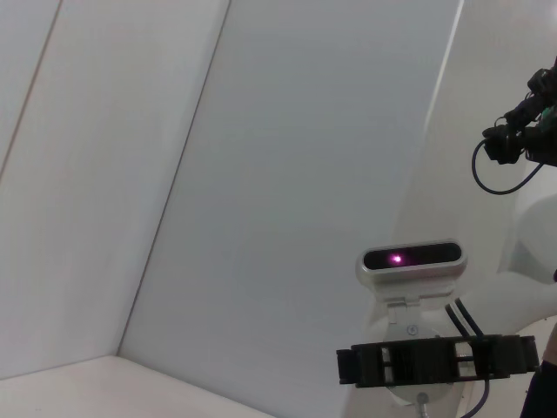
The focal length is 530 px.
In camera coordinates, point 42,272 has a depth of 664mm.
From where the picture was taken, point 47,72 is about 587mm away.
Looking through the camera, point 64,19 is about 595mm away.
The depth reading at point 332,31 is 928mm.
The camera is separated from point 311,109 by 916mm.
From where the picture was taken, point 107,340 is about 861mm away.
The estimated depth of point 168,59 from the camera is 829mm.
